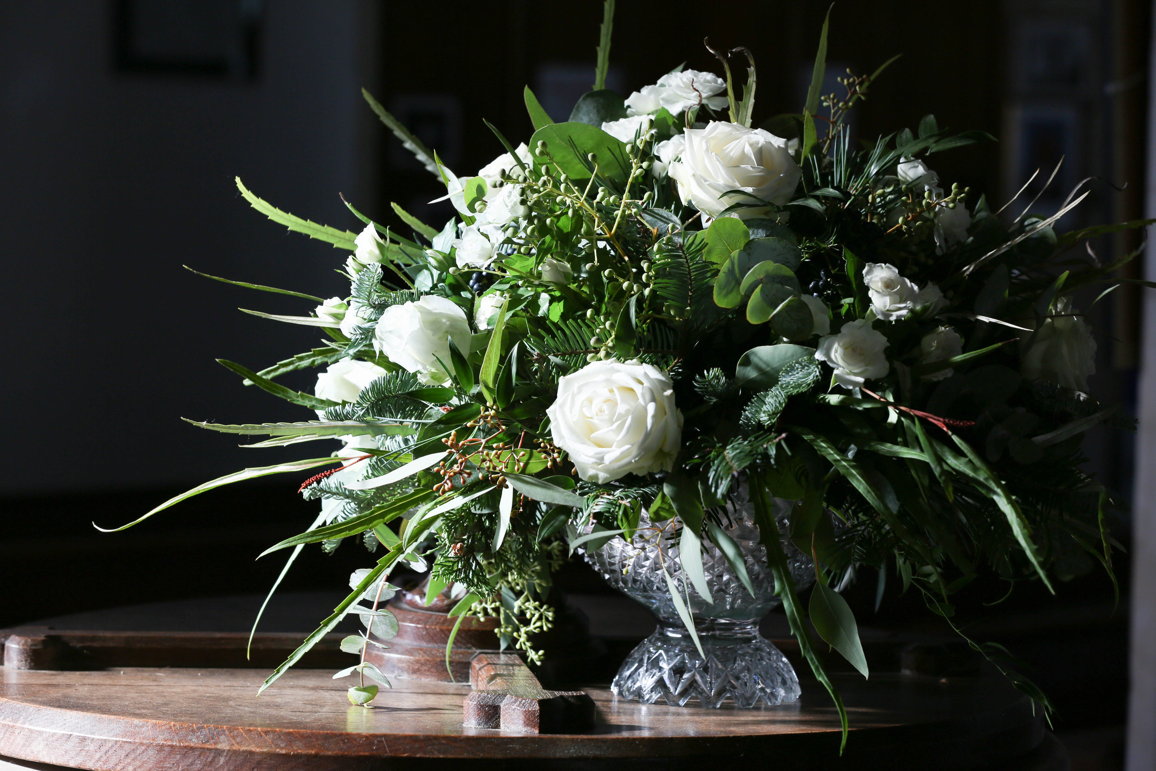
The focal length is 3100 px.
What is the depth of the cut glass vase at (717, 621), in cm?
169.5
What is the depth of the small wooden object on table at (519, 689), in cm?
160.7
